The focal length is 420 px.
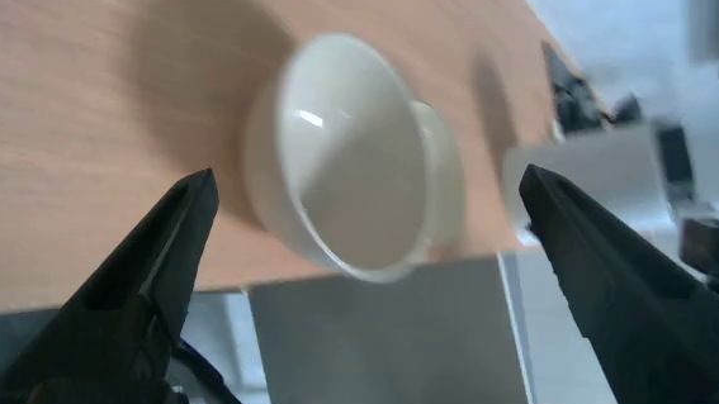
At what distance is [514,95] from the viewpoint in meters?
0.73

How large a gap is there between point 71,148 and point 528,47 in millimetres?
885

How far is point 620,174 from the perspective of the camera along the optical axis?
536 mm

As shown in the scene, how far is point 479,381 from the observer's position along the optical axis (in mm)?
663

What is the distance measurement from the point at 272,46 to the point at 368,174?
0.11 m

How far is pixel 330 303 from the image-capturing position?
85.6 cm

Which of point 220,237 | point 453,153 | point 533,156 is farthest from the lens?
point 533,156

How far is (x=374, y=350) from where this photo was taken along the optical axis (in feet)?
2.56

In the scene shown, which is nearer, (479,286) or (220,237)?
(220,237)

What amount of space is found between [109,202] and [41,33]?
0.248 ft

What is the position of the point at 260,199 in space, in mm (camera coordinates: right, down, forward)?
(-52, -1, 215)

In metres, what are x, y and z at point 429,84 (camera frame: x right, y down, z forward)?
(0.078, -0.132, 0.465)

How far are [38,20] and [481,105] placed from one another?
0.53 meters

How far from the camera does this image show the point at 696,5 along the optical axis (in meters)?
1.04

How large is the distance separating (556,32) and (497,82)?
609mm

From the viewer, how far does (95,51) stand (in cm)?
18.4

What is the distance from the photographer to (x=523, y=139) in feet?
2.45

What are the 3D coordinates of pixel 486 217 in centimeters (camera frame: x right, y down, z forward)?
(16.6, 2.0, 54.8)

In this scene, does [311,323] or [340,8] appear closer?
[340,8]

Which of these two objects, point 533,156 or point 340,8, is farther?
point 533,156

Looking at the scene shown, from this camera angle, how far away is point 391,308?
75.6 cm

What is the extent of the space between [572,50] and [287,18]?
118.4 centimetres

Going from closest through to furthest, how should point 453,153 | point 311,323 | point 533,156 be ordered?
point 453,153, point 533,156, point 311,323
